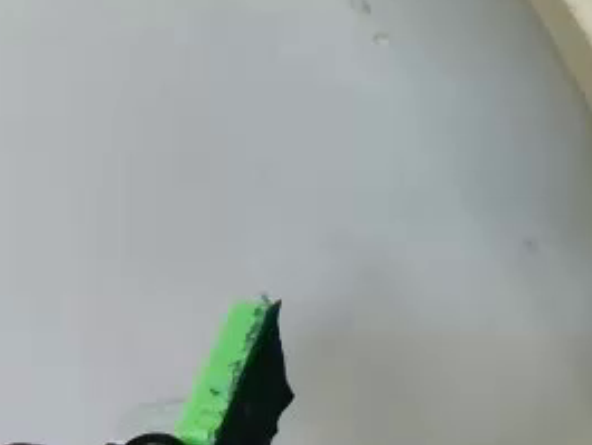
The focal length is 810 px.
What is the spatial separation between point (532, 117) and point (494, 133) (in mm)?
12

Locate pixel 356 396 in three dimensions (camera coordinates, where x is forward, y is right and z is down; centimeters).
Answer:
(25.0, 1.7, 5.4)

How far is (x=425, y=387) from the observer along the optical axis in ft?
0.80

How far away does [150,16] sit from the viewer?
273 millimetres

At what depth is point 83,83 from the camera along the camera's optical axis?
0.28 metres

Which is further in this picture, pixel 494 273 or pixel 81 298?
pixel 81 298

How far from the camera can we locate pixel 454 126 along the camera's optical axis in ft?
0.78

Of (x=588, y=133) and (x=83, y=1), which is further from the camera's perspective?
(x=83, y=1)

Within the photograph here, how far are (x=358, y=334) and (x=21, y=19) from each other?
0.562 ft

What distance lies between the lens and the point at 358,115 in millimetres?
248

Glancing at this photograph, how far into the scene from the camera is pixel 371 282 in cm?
24.8

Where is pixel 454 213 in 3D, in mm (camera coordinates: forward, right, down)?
(239, 47, -2)

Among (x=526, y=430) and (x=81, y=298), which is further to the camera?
(x=81, y=298)

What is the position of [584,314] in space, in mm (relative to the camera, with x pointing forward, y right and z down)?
(226, 83, 28)

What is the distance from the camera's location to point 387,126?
0.24m

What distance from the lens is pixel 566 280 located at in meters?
0.23

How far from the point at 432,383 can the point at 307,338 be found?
4.1cm

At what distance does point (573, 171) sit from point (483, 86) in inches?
1.46

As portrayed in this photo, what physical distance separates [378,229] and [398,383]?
0.05 meters

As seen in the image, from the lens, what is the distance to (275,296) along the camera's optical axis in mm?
258

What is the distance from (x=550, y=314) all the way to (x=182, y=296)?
4.68 inches
